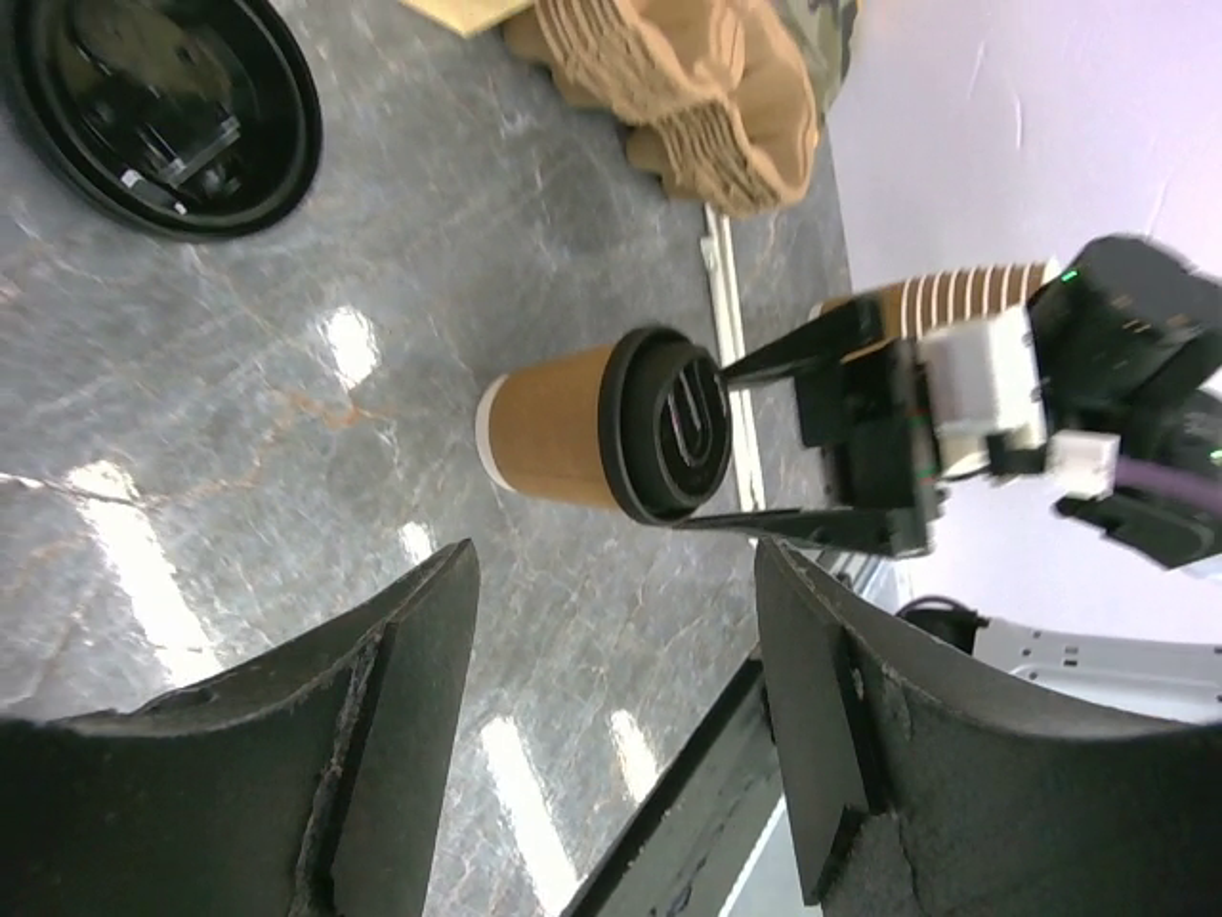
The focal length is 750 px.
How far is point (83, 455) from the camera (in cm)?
23.1
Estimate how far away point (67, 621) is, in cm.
22.7
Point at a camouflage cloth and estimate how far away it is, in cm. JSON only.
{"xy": [825, 56], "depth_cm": 63.6}
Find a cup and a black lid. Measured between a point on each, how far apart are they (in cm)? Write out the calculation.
Cup: at (617, 425), depth: about 30.0 cm
Black lid: at (172, 109), depth: about 23.8 cm
Gap in the image plane: about 17.3 cm
Depth gap = 30.0 - 23.8 = 6.2 cm
Distance = sqrt(gap in the image plane^2 + depth gap^2) = sqrt(17.3^2 + 6.2^2) = 18.4 cm
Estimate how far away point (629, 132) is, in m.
0.466
